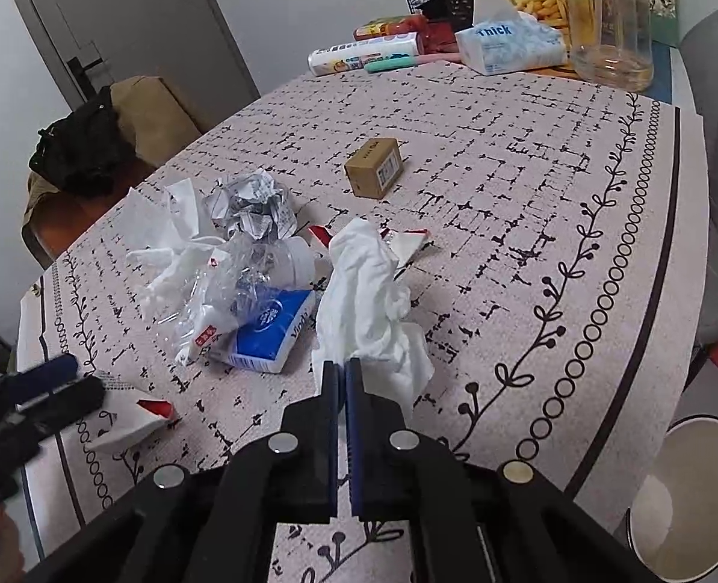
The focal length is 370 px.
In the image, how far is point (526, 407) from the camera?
0.155 m

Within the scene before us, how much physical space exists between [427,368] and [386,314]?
0.097 ft

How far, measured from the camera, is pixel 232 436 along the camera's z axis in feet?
0.609

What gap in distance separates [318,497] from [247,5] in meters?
1.858

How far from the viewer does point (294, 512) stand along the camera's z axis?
6.7 cm

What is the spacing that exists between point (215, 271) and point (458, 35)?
466 mm

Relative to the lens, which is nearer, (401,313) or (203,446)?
(401,313)

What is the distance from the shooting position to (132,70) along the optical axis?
1.239 meters

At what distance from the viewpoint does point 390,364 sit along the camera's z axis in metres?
0.141

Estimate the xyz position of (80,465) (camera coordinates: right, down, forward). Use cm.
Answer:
(-19.9, 13.1, 19.0)

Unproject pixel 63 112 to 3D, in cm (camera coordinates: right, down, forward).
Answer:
(-128.6, -77.3, 108.5)

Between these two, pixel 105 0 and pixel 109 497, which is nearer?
pixel 109 497

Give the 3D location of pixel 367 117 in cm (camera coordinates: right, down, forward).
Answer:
(1.2, -20.6, 40.3)

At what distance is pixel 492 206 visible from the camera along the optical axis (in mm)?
246

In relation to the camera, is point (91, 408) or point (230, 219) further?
point (230, 219)

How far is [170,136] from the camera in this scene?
657 mm

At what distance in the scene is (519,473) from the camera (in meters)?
0.067

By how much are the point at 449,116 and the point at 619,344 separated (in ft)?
0.955

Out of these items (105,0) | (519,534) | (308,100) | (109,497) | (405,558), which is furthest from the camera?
(105,0)

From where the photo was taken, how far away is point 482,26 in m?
0.374

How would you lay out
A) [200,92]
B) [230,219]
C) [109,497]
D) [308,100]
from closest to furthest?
1. [109,497]
2. [230,219]
3. [308,100]
4. [200,92]

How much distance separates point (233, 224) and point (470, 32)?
0.402 metres

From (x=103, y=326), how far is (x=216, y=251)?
168mm
